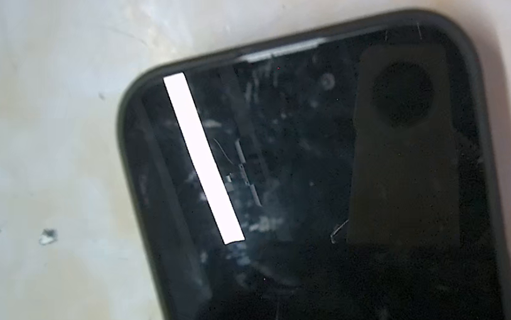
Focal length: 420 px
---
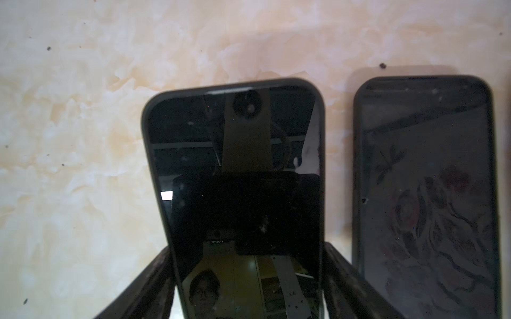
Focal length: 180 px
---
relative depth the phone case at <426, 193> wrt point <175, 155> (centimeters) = 3.5
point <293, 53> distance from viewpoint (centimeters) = 13.8
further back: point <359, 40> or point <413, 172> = point <359, 40>
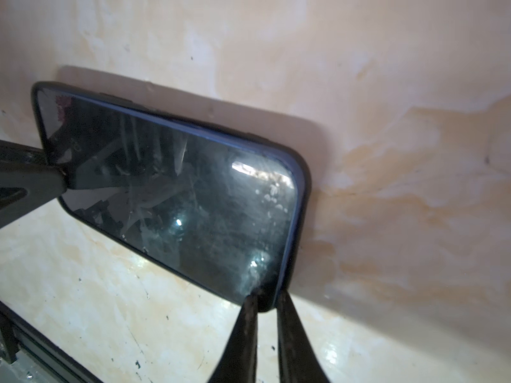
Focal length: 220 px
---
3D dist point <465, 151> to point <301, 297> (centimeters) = 8.2
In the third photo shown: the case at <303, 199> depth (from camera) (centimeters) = 7.8
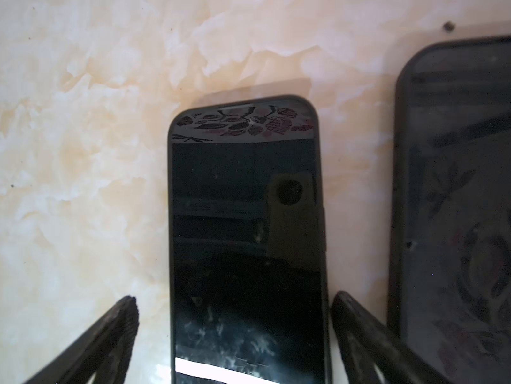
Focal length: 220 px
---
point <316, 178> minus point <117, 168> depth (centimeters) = -2.9
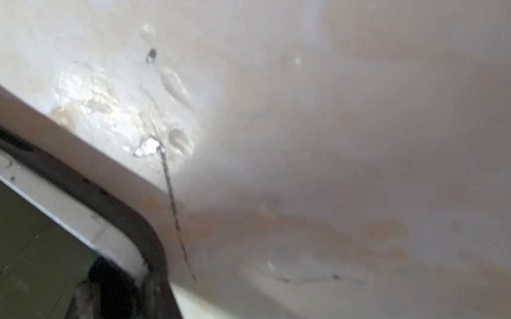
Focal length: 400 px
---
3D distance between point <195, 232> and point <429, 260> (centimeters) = 4.4
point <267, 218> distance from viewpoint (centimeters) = 9.5
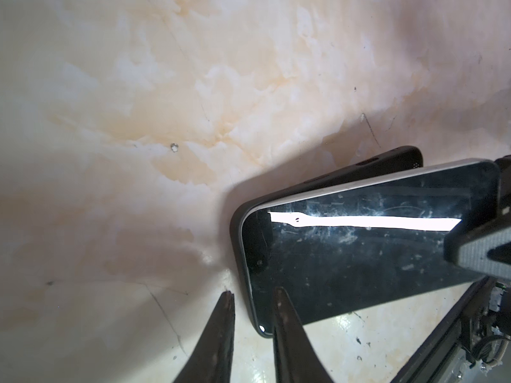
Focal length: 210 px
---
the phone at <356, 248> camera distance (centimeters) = 12.2
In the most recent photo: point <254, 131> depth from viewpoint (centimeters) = 11.8
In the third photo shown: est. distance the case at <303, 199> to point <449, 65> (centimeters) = 5.6
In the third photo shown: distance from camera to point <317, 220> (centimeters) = 8.7
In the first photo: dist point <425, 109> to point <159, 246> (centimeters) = 6.2
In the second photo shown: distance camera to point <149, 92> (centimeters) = 15.2
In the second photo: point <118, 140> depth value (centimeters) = 15.1
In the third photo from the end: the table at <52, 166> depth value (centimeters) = 13.1
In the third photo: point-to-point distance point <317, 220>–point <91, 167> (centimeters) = 11.7
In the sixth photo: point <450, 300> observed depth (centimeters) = 28.3
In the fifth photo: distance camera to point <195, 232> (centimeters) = 10.0
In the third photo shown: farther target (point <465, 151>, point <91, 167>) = point <91, 167>
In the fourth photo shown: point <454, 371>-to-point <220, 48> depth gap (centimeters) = 2.4
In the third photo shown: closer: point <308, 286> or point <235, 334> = point <235, 334>
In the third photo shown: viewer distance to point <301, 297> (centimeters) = 10.1
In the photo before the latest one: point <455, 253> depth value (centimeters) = 9.1
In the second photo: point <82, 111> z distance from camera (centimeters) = 15.9
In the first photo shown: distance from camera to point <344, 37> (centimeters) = 8.0
